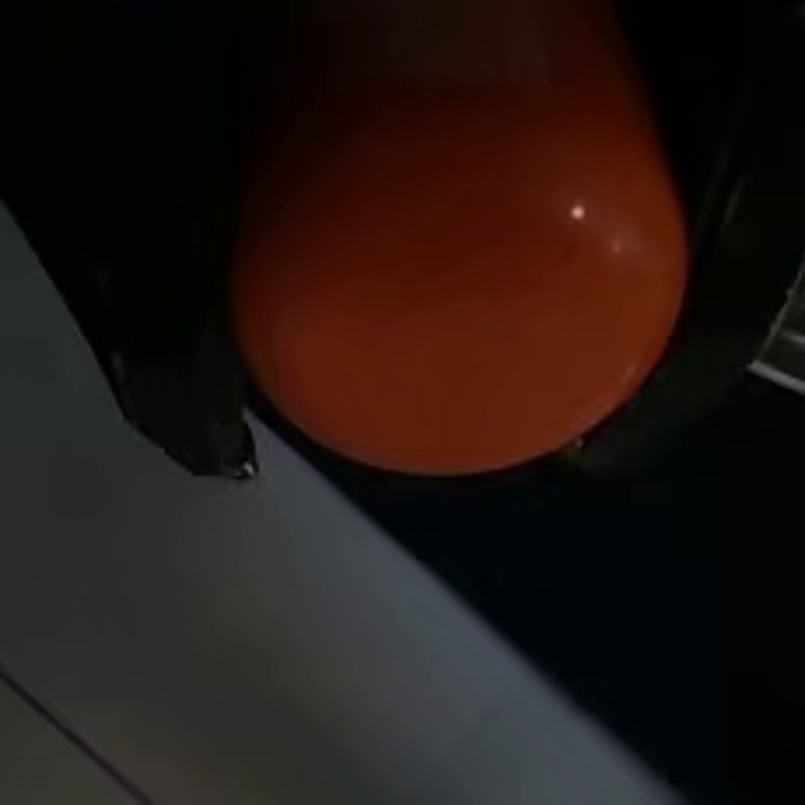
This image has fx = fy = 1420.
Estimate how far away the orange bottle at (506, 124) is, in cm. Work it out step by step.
Actual size: about 2.1 cm
Opposite edges: (253, 124), (652, 124)
Apparent size = 652 - 253 = 399 px
Depth = focal length * actual size / apparent size = 1420 * 2.1 / 399 = 7.5 cm
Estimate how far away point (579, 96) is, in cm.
7.0
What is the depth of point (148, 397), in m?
0.084
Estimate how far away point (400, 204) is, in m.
0.069
